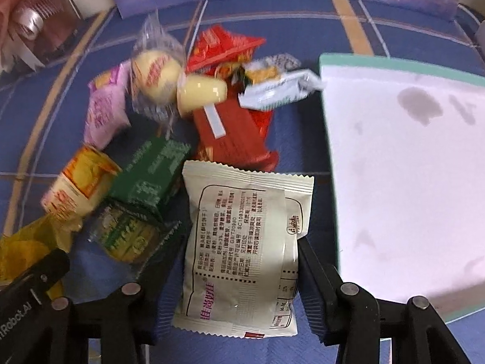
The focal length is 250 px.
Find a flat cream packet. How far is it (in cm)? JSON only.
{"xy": [245, 246], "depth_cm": 9.8}
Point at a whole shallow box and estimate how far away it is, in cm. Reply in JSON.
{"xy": [432, 173], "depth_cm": 17.0}
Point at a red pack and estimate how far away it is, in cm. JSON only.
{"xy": [229, 136], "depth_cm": 17.2}
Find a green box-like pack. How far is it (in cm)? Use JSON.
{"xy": [151, 177], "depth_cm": 17.1}
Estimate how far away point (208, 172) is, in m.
0.12
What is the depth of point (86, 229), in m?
0.20
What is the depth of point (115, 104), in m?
0.21
